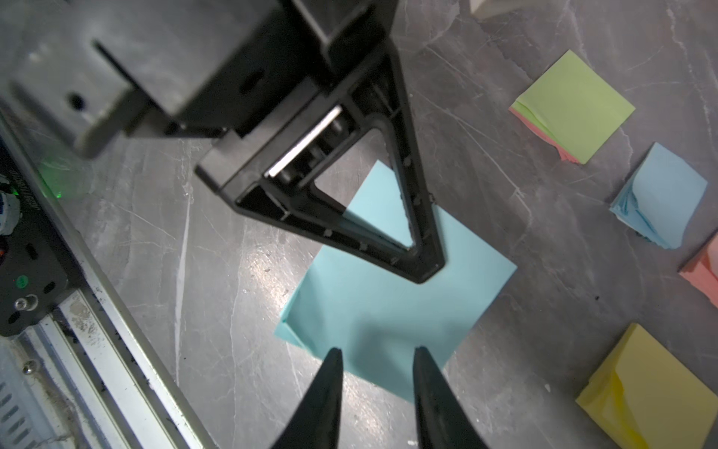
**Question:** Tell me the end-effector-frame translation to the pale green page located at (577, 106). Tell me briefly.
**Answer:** It's 17.7 cm right, 7.1 cm up and 17.5 cm forward.

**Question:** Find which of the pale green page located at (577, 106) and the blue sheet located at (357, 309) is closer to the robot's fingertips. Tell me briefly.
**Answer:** Closest is the blue sheet.

